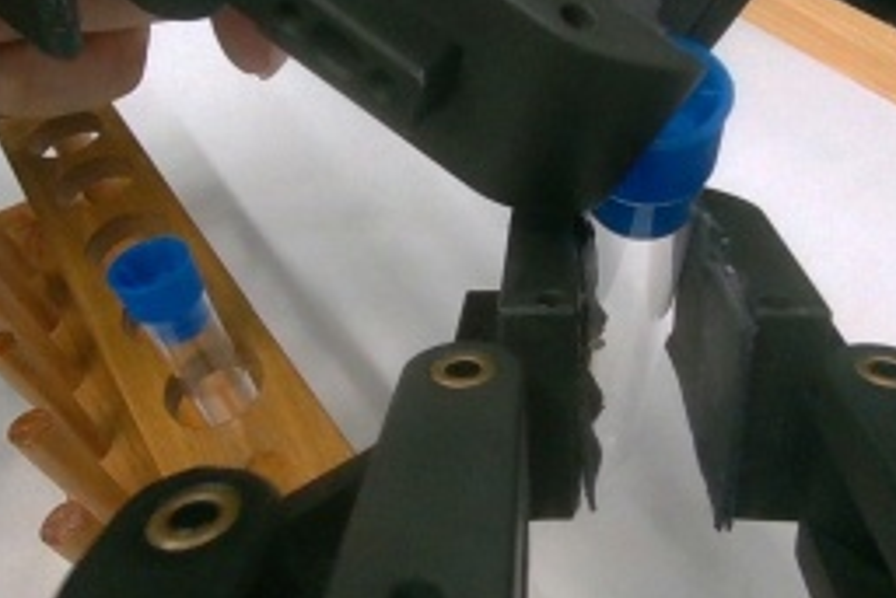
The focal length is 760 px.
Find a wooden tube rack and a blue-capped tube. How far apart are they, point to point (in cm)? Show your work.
Wooden tube rack: pixel (110, 431), depth ≈ 24.6 cm
Blue-capped tube: pixel (155, 285), depth ≈ 15.2 cm
Offset in the image plane ≈ 8.6 cm
Depth offset = 24.6 - 15.2 = 9.4 cm
Distance = √(offset in the image plane² + depth offset²) = √(8.6² + 9.4²) = 12.7 cm
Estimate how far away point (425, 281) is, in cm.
31.1
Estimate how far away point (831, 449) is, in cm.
6.5
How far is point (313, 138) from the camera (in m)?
0.376
